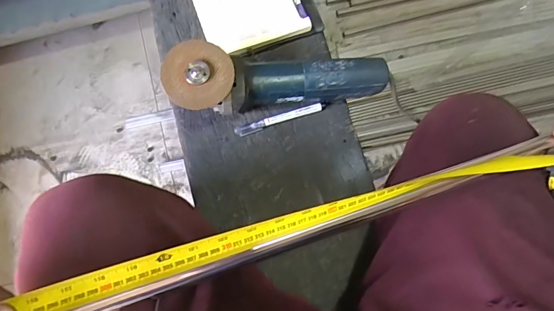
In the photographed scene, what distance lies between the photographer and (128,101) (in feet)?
3.204

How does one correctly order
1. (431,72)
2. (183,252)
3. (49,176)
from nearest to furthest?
(183,252) < (49,176) < (431,72)

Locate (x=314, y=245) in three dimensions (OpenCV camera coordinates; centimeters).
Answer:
(5.1, 12.2, 53.9)

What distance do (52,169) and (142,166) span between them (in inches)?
8.20

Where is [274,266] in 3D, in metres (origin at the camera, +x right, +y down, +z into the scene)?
(-0.004, 0.149, 0.531)

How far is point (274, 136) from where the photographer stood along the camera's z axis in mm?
569

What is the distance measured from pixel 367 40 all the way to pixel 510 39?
358 millimetres

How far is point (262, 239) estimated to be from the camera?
34.4cm

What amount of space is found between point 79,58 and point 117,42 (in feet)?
0.336

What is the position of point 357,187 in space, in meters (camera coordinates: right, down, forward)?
(0.113, 0.046, 0.557)

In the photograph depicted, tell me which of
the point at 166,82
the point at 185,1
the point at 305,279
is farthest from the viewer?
the point at 185,1

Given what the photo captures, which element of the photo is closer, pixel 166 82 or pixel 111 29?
pixel 166 82

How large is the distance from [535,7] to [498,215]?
923 mm

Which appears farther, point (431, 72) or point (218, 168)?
point (431, 72)

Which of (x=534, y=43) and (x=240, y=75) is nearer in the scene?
(x=240, y=75)

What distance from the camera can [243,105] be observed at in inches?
20.63

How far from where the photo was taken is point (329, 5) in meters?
1.040

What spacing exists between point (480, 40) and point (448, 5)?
0.127 m

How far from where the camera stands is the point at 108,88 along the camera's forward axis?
0.984 meters

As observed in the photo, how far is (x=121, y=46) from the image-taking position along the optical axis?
0.991m

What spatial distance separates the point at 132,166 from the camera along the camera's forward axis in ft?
3.120

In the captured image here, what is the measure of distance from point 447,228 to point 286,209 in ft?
0.715

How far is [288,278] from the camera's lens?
533 millimetres
